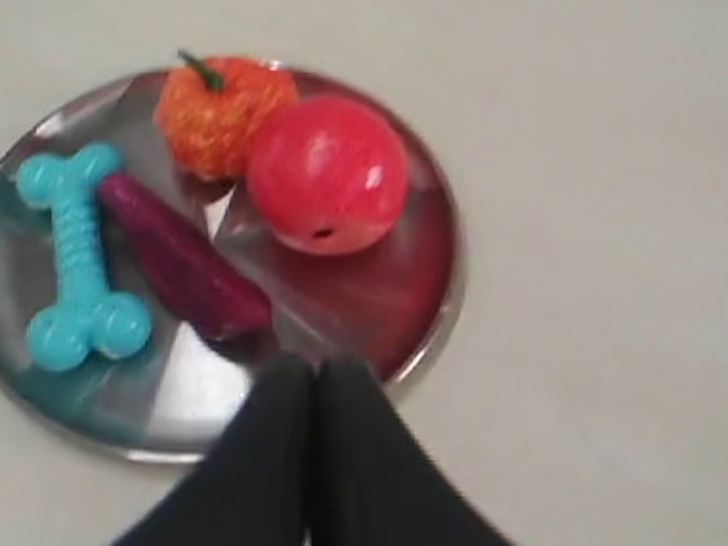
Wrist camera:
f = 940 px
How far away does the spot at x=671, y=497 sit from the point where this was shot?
About 43.0 cm from the camera.
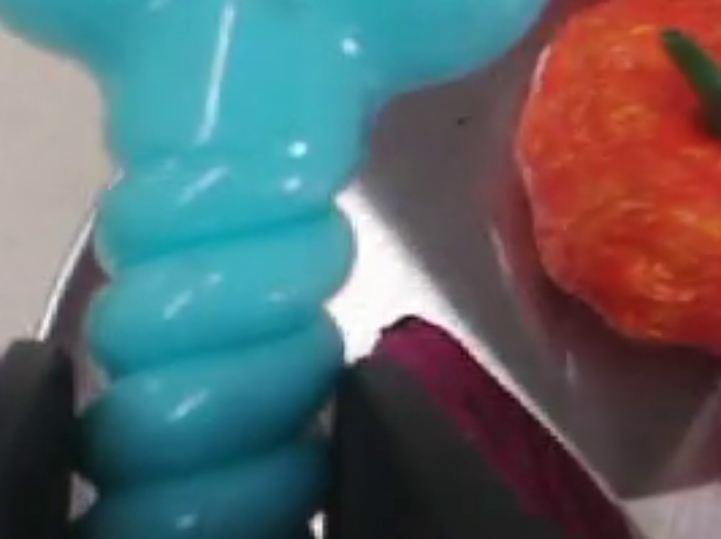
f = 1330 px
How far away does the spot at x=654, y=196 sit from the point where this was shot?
About 26.9 cm from the camera.
